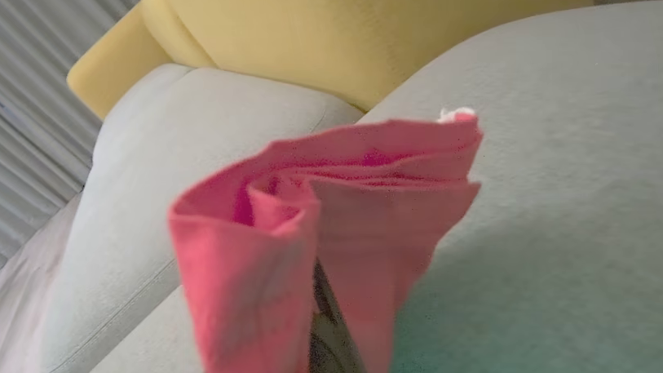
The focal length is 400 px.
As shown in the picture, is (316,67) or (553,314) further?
(316,67)

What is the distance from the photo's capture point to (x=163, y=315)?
300mm

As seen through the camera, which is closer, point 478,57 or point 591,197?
point 591,197

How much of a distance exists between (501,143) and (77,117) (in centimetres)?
348.9

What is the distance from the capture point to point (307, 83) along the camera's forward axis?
67.0cm

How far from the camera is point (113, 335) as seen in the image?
442 mm

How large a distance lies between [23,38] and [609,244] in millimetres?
3613

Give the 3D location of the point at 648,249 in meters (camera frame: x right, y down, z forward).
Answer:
(0.110, 0.022, 0.149)

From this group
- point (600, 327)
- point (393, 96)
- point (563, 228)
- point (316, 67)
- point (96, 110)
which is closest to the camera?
point (600, 327)

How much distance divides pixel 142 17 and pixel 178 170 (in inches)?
83.60

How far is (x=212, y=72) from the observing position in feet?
3.633

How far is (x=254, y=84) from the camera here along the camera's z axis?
0.746 m

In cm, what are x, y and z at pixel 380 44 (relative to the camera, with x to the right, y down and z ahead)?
(5.2, -15.5, 47.4)

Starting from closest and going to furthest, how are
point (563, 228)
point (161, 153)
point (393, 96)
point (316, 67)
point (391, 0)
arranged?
point (563, 228)
point (393, 96)
point (391, 0)
point (316, 67)
point (161, 153)

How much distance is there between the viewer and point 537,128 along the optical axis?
227mm

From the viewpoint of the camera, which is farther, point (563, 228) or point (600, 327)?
point (563, 228)

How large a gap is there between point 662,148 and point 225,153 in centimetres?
45.0

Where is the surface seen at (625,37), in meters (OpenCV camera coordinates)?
(0.165, -0.083, 0.253)

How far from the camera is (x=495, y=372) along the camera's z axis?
14.1 centimetres

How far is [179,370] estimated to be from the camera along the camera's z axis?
9.07 inches

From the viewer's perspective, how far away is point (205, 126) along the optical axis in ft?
2.189

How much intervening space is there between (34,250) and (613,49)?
10.970 feet

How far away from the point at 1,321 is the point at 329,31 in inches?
95.95
